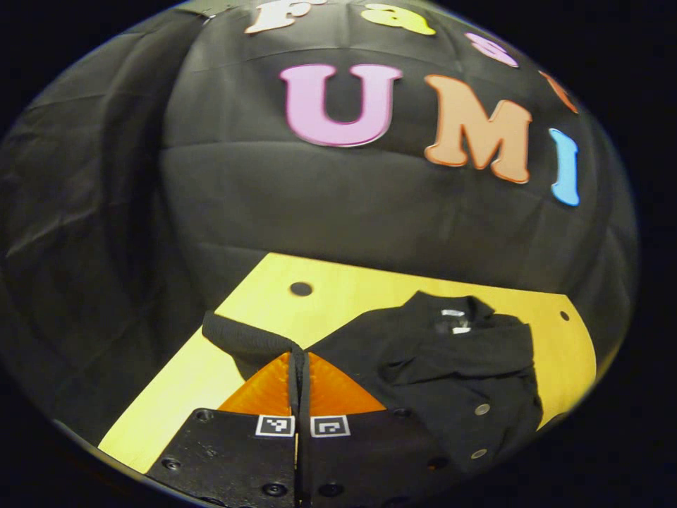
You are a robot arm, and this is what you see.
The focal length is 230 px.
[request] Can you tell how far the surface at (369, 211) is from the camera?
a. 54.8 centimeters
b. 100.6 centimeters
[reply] a
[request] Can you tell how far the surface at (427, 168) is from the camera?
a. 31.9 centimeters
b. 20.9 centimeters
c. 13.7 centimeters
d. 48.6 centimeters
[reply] d
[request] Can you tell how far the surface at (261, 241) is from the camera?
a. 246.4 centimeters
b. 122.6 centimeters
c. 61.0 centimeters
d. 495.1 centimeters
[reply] c
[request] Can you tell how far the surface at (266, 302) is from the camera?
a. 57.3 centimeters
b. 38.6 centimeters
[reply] b
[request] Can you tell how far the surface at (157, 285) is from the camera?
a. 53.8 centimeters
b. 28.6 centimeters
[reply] a
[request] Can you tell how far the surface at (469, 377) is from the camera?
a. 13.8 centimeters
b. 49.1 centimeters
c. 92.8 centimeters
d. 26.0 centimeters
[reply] d
